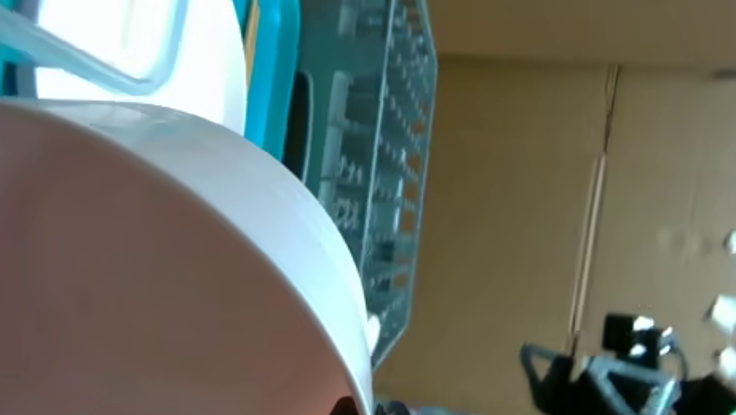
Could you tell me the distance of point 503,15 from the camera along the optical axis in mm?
932

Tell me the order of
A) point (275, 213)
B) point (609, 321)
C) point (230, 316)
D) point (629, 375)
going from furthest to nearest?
point (609, 321)
point (629, 375)
point (230, 316)
point (275, 213)

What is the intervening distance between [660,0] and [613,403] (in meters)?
0.685

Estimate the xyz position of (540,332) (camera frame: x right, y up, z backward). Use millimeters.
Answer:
(370, -270, -1097)

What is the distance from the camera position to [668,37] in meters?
0.956

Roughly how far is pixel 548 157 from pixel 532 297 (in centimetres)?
30.3

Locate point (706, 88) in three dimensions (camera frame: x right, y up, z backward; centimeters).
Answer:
(70.1, 24.6, -107.5)

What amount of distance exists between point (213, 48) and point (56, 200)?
255 mm

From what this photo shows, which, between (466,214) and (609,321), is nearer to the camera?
(609,321)

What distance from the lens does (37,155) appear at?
11.3 centimetres

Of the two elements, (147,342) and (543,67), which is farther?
(543,67)

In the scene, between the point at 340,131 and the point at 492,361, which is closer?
the point at 340,131

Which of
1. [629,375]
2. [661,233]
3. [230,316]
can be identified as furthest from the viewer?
[661,233]

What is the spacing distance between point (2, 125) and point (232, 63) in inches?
10.89

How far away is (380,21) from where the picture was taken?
1.633 ft

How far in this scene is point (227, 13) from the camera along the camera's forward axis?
34.9cm

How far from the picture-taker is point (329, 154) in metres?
0.500

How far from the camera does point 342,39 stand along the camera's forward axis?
500 mm

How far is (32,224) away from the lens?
12.5 cm

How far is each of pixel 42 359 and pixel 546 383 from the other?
0.503 metres

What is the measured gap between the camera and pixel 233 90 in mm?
372

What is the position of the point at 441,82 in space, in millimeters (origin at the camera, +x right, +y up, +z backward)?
(163, 276, -1166)

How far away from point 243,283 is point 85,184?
0.043 m
